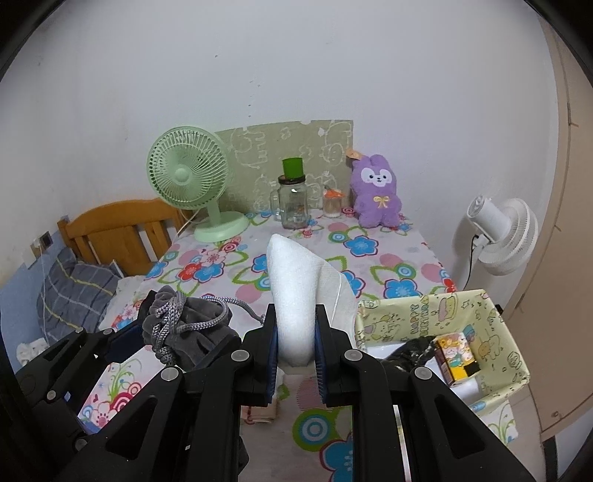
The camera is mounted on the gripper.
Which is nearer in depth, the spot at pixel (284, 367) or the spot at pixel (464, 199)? The spot at pixel (284, 367).
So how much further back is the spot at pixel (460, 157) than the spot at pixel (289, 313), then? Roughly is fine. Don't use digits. Forty-eight centimetres.
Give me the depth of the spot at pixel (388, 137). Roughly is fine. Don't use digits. Fifty-nine centimetres.
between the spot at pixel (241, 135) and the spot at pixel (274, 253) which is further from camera The spot at pixel (241, 135).
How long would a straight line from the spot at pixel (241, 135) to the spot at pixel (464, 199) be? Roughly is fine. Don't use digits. Eighty-one centimetres.
